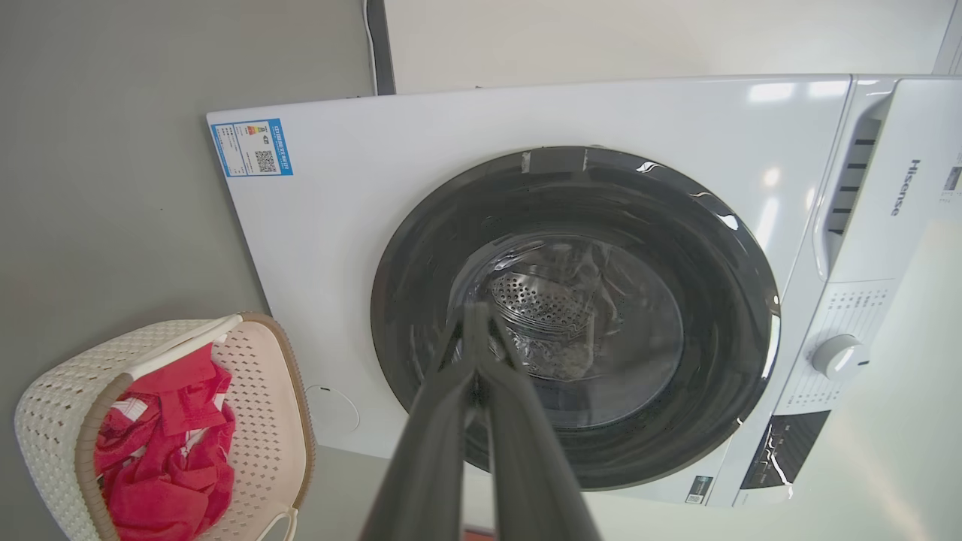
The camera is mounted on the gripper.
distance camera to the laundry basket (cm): 49.3
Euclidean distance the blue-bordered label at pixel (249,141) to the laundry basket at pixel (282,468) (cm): 43.5
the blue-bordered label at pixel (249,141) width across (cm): 6.6
